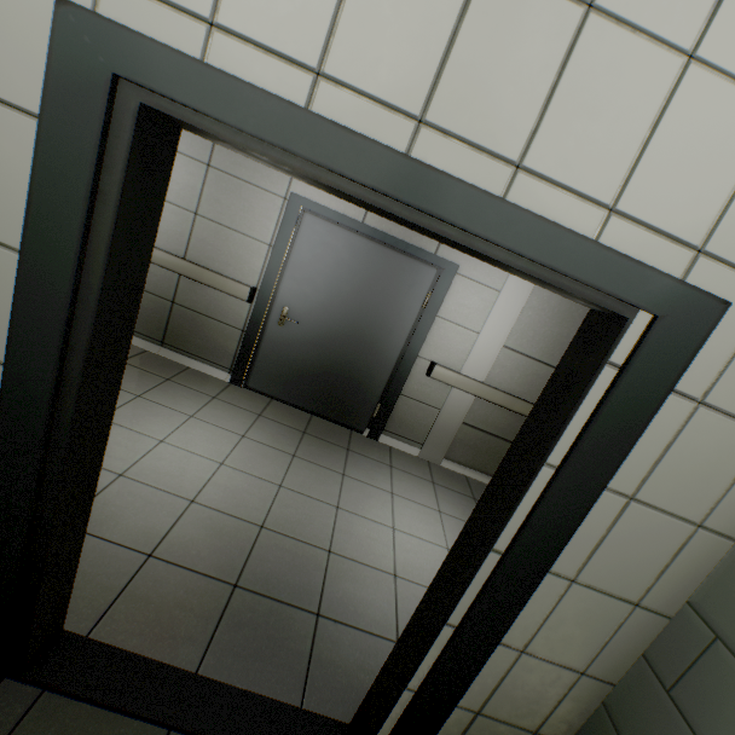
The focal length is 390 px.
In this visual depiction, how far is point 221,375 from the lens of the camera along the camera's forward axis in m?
4.47

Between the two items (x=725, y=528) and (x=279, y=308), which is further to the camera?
(x=279, y=308)

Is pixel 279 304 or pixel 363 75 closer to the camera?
pixel 363 75

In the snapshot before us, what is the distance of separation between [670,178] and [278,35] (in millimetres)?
964

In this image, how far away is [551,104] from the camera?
890 millimetres

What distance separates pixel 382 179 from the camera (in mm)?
927

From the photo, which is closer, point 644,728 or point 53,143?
point 53,143

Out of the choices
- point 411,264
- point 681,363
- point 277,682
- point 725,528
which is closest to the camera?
point 681,363

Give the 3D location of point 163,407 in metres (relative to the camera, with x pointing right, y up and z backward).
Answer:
(-1.84, -0.37, -3.50)

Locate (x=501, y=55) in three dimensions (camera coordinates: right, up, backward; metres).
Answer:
(0.30, 0.69, -0.87)

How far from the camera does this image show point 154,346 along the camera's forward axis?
14.4ft

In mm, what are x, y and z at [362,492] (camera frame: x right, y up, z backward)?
(-51, -1142, -3506)

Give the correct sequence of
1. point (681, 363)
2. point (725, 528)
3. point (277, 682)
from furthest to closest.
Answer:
point (277, 682), point (725, 528), point (681, 363)

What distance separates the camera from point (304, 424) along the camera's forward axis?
4253 millimetres

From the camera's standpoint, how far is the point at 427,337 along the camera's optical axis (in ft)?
14.0

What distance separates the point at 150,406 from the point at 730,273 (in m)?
3.81

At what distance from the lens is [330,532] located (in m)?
2.87

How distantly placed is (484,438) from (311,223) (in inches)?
122

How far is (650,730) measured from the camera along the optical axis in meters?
1.19

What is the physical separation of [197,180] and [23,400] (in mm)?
3515

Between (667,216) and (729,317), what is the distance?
32 cm

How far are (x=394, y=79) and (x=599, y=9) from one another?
1.49ft

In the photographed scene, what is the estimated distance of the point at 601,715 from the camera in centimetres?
136
